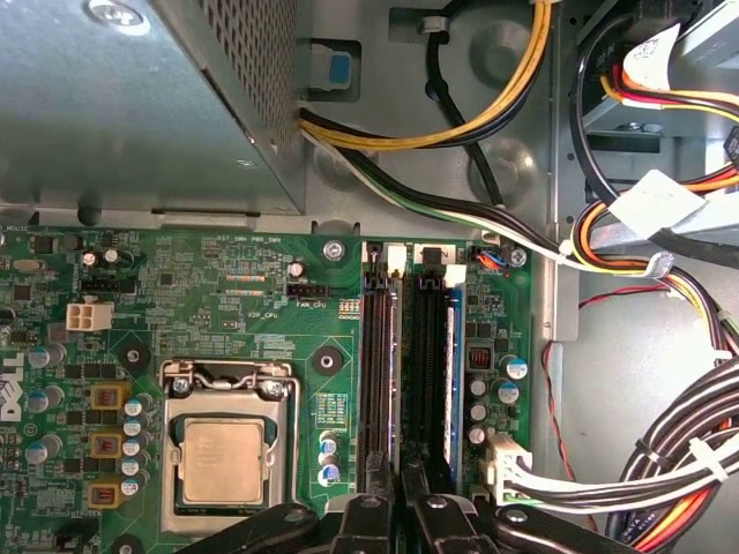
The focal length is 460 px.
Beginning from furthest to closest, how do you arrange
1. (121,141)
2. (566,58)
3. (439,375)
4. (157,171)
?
(566,58), (439,375), (157,171), (121,141)

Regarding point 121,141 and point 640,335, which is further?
point 640,335

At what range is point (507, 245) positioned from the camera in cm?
17.8

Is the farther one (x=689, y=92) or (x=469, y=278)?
(x=469, y=278)

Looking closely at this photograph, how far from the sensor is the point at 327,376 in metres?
0.179

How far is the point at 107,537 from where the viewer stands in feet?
0.575

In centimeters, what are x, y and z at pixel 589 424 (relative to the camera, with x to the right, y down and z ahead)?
(9.6, 6.1, 19.7)

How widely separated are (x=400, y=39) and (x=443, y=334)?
0.126m

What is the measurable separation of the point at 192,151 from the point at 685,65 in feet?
0.453

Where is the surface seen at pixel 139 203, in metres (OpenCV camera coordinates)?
(-0.087, -0.030, 0.173)

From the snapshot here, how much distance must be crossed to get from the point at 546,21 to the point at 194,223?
14.0cm

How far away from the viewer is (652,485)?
0.129m

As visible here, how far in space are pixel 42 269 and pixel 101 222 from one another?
28 mm

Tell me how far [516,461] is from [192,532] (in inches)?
4.87

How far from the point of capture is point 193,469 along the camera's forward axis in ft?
0.563

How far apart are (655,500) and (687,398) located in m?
0.031

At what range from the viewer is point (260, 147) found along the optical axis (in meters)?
0.104

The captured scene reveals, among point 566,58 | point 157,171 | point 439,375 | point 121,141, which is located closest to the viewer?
point 121,141

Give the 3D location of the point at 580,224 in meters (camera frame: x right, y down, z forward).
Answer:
(0.073, -0.020, 0.157)

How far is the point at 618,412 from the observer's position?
19.8 cm

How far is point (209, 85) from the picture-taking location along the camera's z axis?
0.070m

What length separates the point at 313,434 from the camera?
0.586 ft

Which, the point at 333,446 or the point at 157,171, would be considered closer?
the point at 157,171
